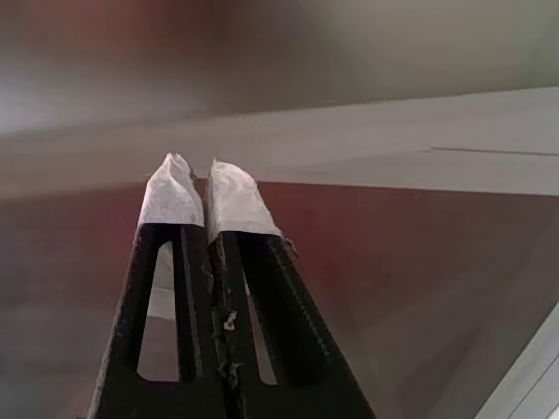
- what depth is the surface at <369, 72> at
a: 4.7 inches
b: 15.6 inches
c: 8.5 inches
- b: 15.6 inches
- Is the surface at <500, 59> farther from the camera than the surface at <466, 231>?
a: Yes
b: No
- b: No
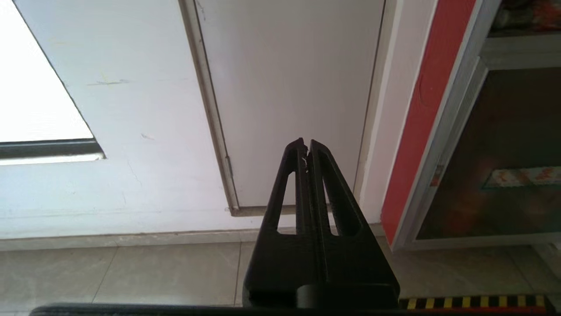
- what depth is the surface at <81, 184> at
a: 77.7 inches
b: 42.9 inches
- b: 42.9 inches
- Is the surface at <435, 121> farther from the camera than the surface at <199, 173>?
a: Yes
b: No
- b: No
